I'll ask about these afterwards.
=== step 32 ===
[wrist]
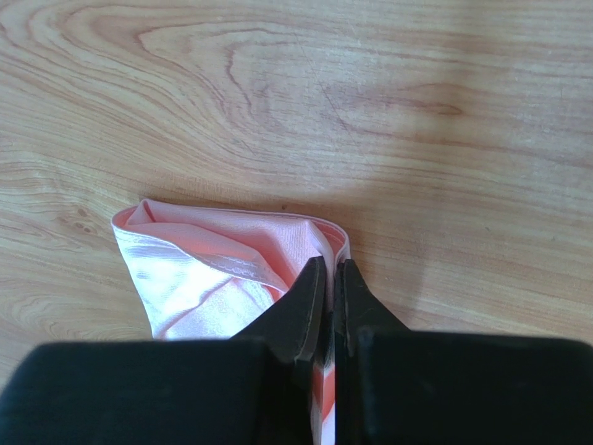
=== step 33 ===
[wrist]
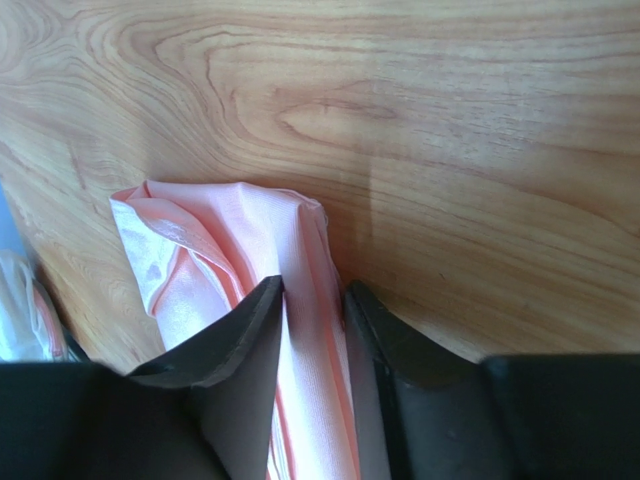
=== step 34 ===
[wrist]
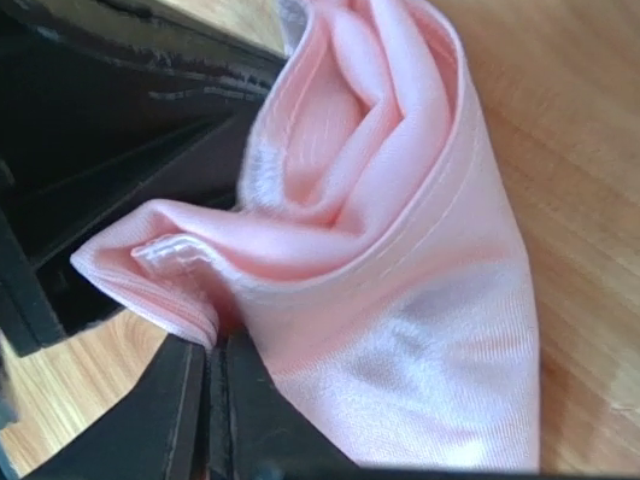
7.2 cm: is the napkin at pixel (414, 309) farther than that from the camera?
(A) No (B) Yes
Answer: B
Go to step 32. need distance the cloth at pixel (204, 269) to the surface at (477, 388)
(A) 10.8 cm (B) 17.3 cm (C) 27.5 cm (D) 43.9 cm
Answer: B
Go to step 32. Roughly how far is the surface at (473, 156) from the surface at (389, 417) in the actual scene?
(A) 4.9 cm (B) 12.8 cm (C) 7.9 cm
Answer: B
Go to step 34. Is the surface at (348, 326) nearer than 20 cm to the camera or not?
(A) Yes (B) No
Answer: A
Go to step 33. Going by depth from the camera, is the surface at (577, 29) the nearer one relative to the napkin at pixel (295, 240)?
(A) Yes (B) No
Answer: A
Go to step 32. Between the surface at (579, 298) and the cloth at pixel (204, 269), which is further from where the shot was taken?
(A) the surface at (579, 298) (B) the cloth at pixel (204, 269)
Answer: B
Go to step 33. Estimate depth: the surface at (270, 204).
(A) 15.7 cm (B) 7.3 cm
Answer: A
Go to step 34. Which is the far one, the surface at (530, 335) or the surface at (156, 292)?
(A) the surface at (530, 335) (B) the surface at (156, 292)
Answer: A
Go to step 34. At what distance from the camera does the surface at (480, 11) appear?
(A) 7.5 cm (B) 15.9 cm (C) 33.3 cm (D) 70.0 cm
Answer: B
